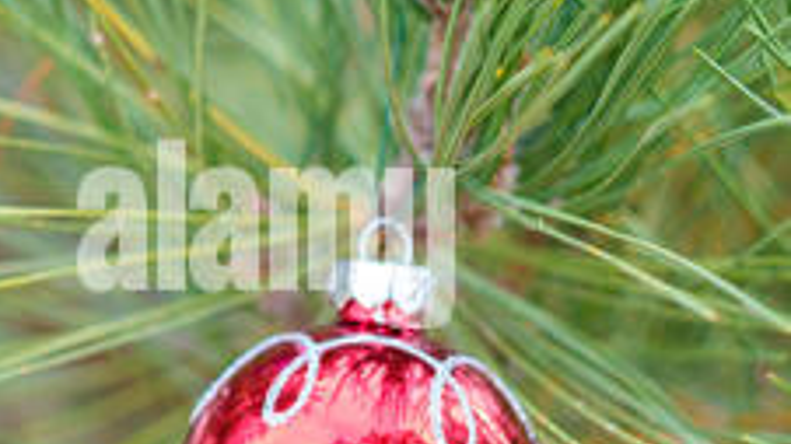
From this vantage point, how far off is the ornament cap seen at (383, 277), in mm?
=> It's 425 millimetres away.
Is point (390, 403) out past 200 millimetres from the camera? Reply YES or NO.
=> YES.
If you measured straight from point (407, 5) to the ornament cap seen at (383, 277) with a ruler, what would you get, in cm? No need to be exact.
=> Best guess: 5 centimetres.
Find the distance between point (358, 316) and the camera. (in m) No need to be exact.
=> Somewhere near 0.43 metres.
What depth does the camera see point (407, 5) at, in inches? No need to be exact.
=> The camera is 17 inches from point (407, 5).
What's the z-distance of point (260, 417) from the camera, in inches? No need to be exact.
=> Estimated at 16 inches.
